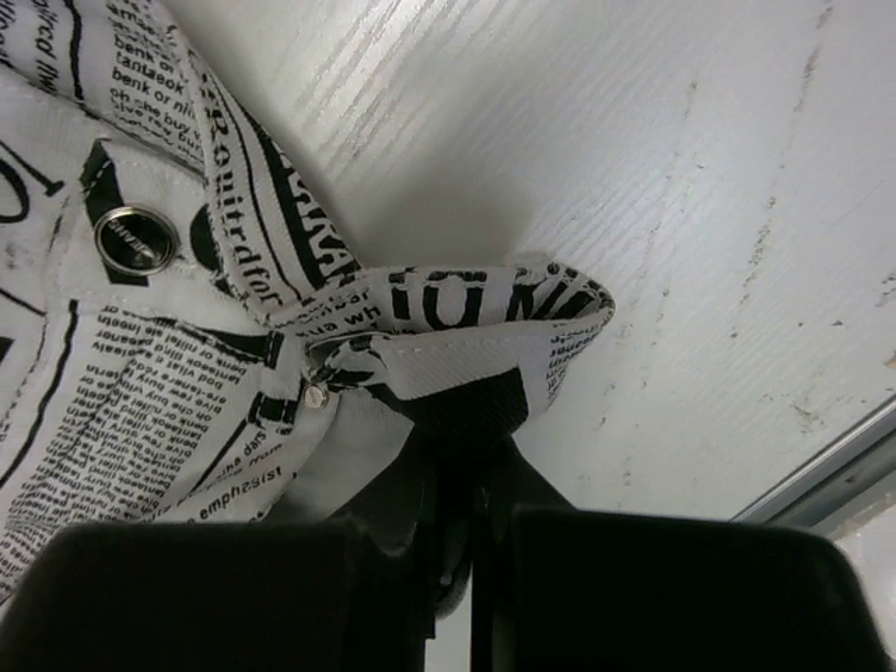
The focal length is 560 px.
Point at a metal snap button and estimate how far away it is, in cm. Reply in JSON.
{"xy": [133, 238], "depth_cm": 12.1}
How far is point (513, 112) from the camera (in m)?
0.13
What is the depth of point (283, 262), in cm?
12.0
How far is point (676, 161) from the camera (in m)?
0.14
